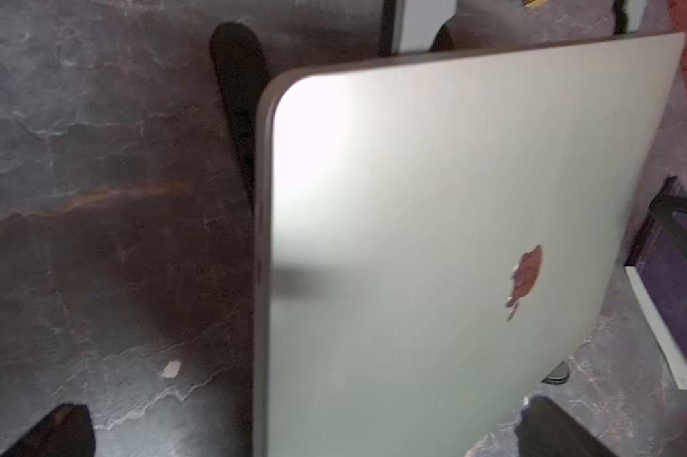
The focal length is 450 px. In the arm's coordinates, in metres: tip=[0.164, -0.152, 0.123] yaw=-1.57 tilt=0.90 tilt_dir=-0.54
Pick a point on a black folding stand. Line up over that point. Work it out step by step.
Black folding stand: at (236, 85)
Spot straight below the gripper: (156, 360)
Error right in the picture ≈ 0.029 m
Error up in the picture ≈ 0.124 m
Picture right, in the arm's axes = (cos(yaw), sin(yaw)) = (cos(-1.57), sin(-1.57)) = (0.001, -1.000)
Picture up, in the arm's axes = (-sin(yaw), cos(yaw)) = (1.000, 0.001)
Move = error right * picture right + error up * picture up = 0.029 * (0.001, -1.000) + 0.124 * (1.000, 0.001) = (0.124, -0.029) m
Goal = tip + move = (0.164, -0.152) + (0.124, -0.029) = (0.288, -0.181) m
Distance to move = sqrt(0.124^2 + (-0.029)^2) = 0.127 m
Lined up to begin with (within 0.02 m)? 0.127 >= 0.02, so no
